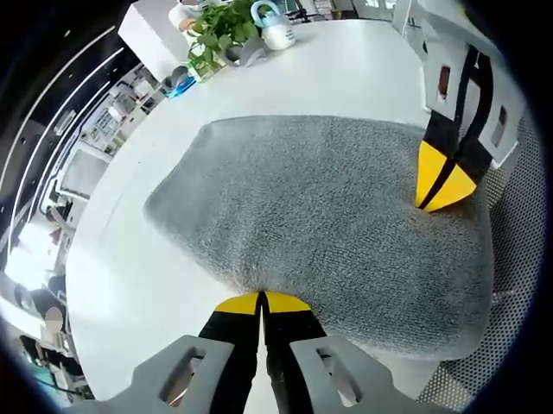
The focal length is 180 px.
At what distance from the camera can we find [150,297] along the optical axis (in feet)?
0.524

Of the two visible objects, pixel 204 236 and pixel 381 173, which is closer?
pixel 381 173

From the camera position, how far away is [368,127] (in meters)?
0.146

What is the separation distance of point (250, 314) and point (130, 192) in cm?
37.6

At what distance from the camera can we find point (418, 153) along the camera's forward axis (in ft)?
0.376

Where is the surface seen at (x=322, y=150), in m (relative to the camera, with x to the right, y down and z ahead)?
(0.047, -0.053, 0.152)

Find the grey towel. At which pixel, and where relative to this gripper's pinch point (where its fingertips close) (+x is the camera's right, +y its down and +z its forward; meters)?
[320, 233], offset (0.037, -0.035, -0.004)

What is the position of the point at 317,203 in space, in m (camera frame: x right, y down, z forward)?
(0.035, -0.004, 0.130)

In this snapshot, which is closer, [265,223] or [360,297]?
[360,297]

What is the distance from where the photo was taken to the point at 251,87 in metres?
0.310

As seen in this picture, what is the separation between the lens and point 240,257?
133 millimetres

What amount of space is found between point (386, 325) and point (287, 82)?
0.356 metres

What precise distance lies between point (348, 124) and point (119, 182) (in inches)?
22.12

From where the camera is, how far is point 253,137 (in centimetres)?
19.9

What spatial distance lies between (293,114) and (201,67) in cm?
56.4

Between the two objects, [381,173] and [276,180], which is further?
[276,180]

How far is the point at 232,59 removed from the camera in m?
0.450

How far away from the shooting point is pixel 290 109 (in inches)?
8.53
